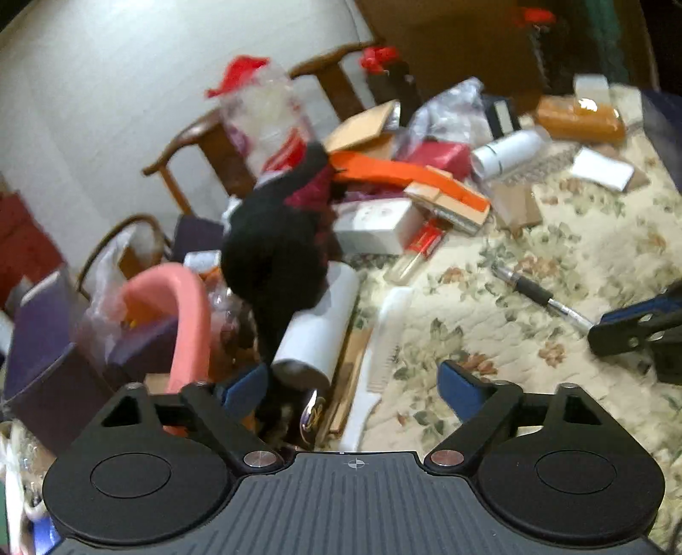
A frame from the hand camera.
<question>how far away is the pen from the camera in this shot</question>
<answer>20.6 cm or so.</answer>
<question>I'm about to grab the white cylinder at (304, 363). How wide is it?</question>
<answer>I'd estimate 3.9 cm.</answer>
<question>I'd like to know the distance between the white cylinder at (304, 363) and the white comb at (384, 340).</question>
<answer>Best guess: 6.7 cm.</answer>
